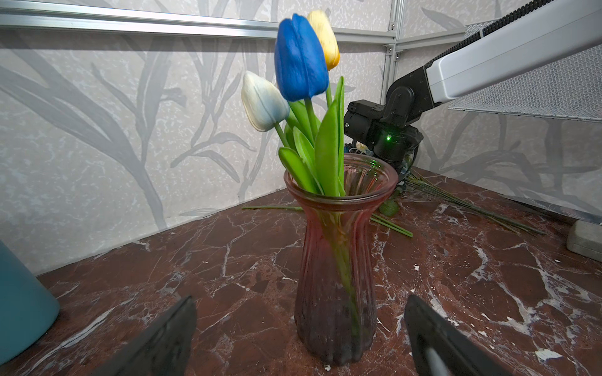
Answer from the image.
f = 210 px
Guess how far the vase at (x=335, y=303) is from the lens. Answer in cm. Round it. Close to 22 cm.
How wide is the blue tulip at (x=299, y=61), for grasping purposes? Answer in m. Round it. That'd be about 0.03 m.
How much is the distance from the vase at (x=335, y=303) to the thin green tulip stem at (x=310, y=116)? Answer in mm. That's roughly 174 mm.
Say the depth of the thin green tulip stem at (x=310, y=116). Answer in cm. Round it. It's about 14 cm away.
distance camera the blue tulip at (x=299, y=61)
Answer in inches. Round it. Maybe 4 in.
